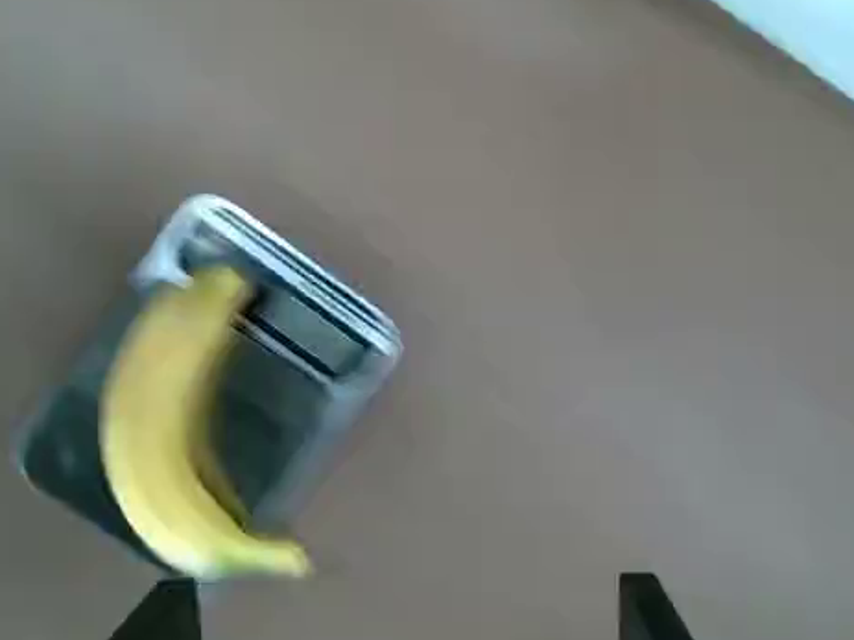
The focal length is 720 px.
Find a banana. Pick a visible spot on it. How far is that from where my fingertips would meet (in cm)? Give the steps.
Where the fingertips would meet: pixel (415, 579), depth ≈ 15.6 cm
Banana: pixel (170, 487), depth ≈ 38.2 cm
Forward = object depth - fingertip depth = 38.2 - 15.6 = 22.6 cm
Right of the fingertips ≈ -14.4 cm
Down from the fingertips ≈ 3.0 cm
Total distance = sqrt(forward^2 + right^2 + down^2) = sqrt(22.6^2 + (-14.4)^2 + 3.0^2) = 27.0 cm
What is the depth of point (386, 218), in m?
0.45
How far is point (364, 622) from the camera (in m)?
0.44
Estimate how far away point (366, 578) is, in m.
0.44
